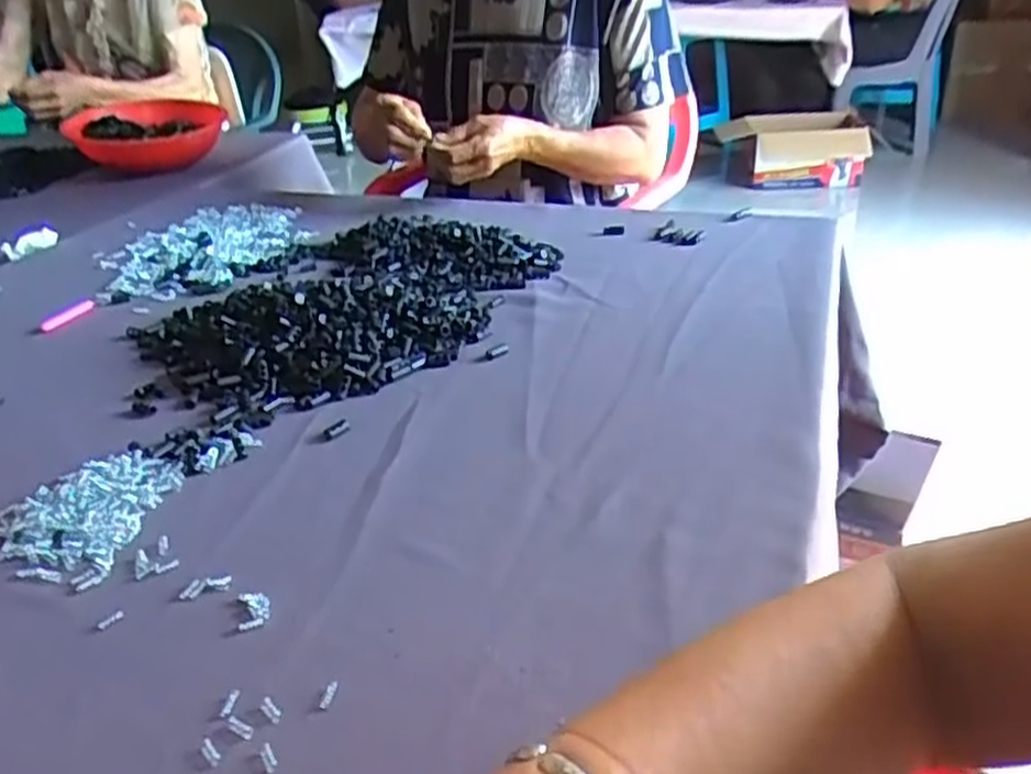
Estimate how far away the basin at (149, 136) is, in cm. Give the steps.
Opposite edges: (60, 131), (226, 118)
Actual size ≈ 25.9 cm
Size in pixels = √((226 - 60)² + (131 - 118)²) = 167 px
Focal length ≈ 850 px
Distance from the camera = focal length × actual size / size in pixels = 850 × 25.9 / 167 = 131.8 cm
